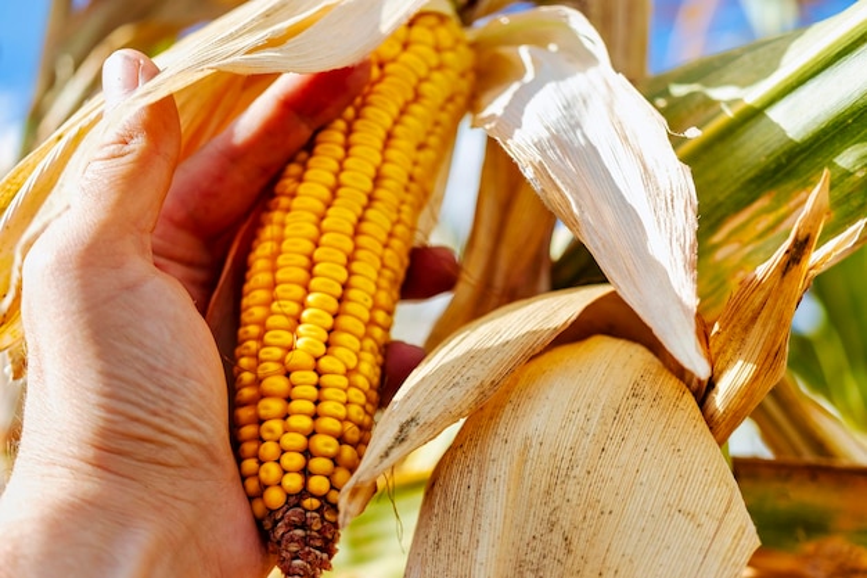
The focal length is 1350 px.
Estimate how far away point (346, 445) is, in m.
0.439
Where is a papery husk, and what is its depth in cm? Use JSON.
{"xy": [596, 162], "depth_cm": 44.2}
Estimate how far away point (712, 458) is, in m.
0.418
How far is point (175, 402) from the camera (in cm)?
43.0
